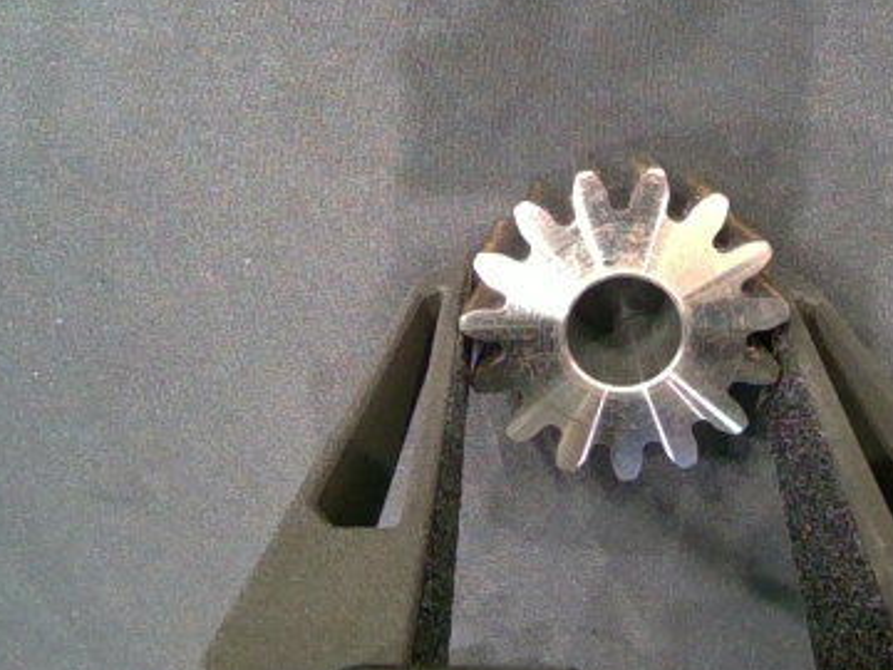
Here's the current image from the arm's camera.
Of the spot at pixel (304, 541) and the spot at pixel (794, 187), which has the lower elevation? the spot at pixel (794, 187)
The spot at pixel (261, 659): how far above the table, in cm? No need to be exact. 7cm
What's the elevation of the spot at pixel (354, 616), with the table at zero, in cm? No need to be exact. 7cm
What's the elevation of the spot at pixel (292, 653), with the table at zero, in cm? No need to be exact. 7cm
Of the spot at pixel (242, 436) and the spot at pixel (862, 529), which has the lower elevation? the spot at pixel (242, 436)
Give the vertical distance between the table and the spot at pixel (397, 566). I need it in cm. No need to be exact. 7cm
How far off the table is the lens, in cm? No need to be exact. 13cm
